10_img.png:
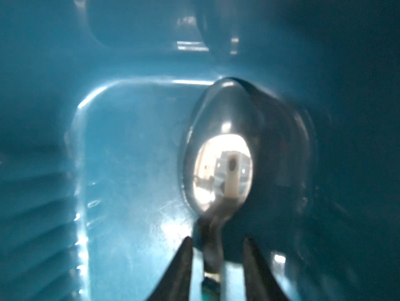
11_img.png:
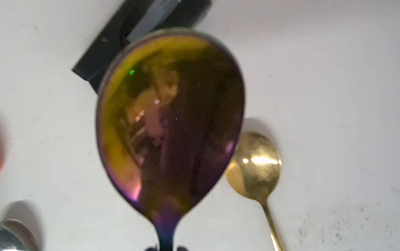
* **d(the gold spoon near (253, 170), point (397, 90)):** 11.4 cm
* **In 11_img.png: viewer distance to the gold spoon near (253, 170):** 22.7 cm
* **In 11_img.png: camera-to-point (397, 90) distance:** 23.5 cm
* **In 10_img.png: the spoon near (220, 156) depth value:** 7.2 cm
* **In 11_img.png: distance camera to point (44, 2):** 21.8 cm
